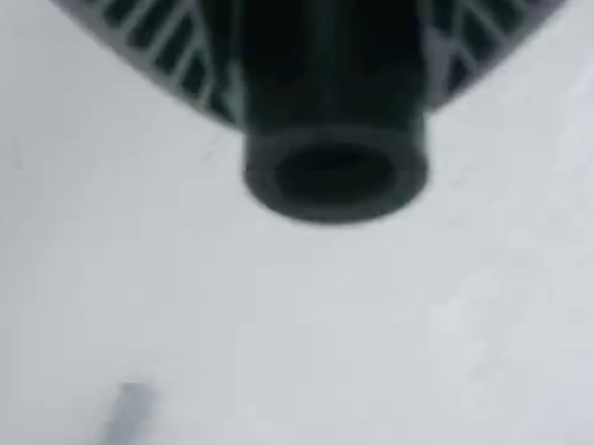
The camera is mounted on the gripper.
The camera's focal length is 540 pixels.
depth of the surface at (452, 205)
No need to be exact. 24 cm
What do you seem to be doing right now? I seem to be holding a dark, round-ended object over a pale surface.
Range to the surface at (367, 21)? No need to be exact. 7 cm
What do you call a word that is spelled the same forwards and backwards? It is called a palindrome.
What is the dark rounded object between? It is between the two ribbed gripper fingers.
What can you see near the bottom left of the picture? There is a blurry, pale grey strip-like shape there, but I can't tell what it is.
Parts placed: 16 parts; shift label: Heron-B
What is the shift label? The shift label is Heron-B.
Tell me the distance from the camera to the held sleeve at (335, 124). No need to be exact. 6 cm
